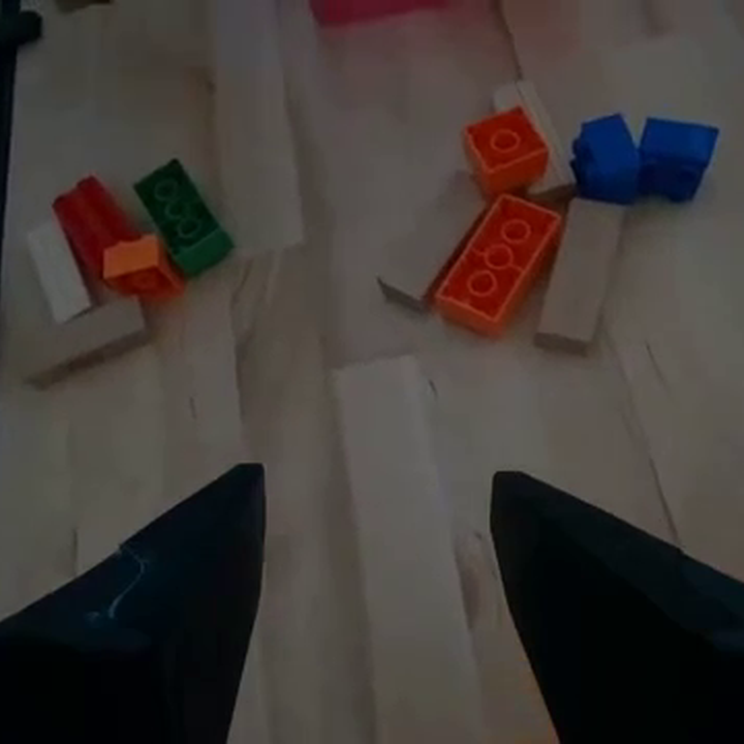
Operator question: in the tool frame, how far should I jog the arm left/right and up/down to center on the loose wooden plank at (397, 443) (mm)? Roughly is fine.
25 millimetres to the right / 87 millimetres down
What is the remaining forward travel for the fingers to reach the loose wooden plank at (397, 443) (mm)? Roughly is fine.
roughly 192 millimetres
